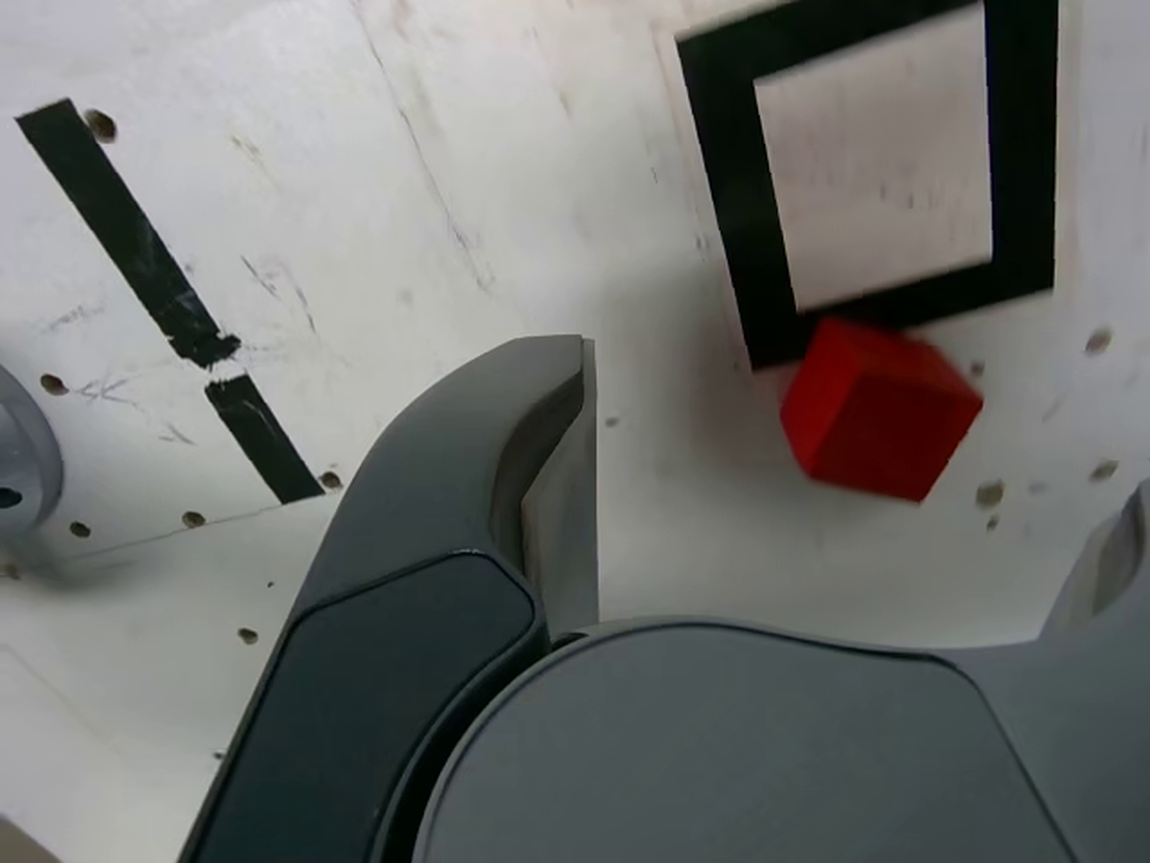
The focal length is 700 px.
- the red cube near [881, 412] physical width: 5.2 cm
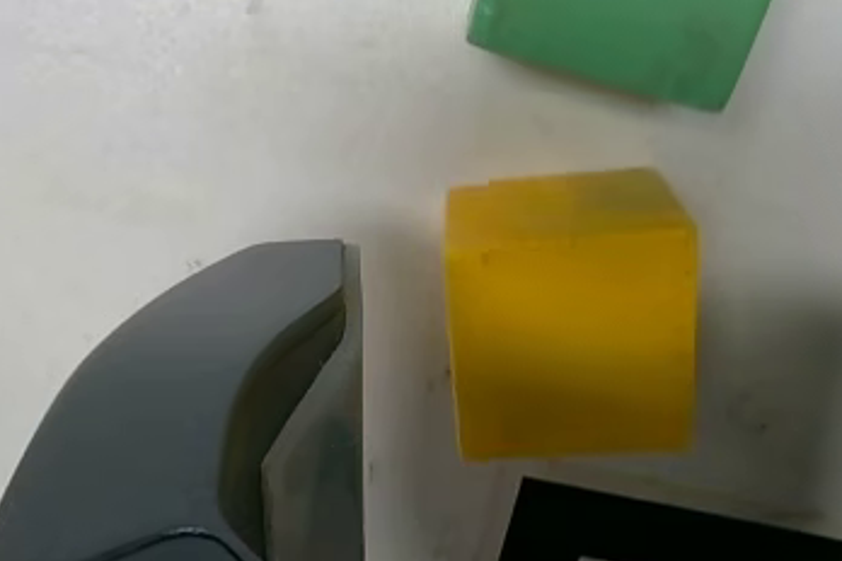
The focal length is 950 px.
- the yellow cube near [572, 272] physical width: 3.7 cm
